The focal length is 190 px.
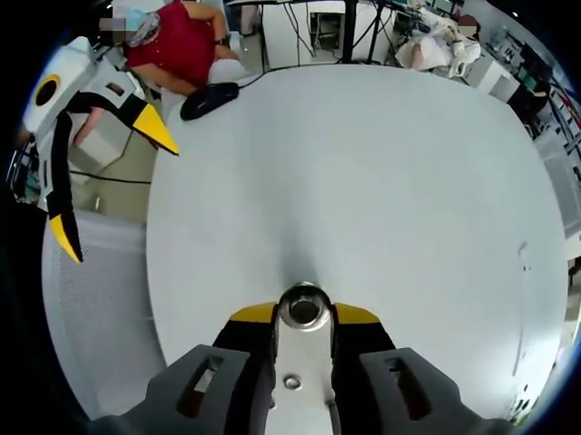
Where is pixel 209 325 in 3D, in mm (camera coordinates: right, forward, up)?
(-96, 171, -113)

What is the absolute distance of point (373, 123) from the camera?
0.768 feet

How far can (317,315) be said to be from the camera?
0.116 m

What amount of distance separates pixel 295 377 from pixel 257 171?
235 millimetres

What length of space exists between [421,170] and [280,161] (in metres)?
0.184

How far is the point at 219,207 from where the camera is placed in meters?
0.210

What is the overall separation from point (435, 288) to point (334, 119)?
252 mm

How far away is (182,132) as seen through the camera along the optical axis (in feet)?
0.849

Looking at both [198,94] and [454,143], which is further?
[198,94]

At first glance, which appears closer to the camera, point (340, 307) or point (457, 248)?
point (340, 307)

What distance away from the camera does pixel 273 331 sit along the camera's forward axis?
78 mm

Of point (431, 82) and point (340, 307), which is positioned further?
point (431, 82)

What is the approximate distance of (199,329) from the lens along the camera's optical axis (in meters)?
0.170

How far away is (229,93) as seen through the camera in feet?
0.838

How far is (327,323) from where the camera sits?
0.166 m

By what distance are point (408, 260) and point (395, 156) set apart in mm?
132

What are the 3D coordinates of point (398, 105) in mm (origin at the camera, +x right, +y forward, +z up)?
(169, 246, 194)

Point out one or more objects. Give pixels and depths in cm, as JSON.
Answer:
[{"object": "big washer", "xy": [304, 307], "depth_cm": 11.6}]
